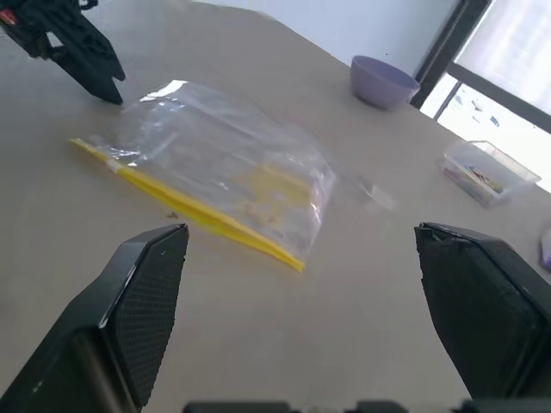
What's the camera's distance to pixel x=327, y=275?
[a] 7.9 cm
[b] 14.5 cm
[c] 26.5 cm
c
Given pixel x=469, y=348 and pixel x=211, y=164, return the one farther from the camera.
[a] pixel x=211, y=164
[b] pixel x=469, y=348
a
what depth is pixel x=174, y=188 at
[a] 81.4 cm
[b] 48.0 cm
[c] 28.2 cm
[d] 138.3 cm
c
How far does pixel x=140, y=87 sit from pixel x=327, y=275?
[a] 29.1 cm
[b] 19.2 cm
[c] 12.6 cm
a
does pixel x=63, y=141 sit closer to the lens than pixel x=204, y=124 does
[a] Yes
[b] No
a
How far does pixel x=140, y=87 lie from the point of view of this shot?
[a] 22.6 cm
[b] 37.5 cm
b
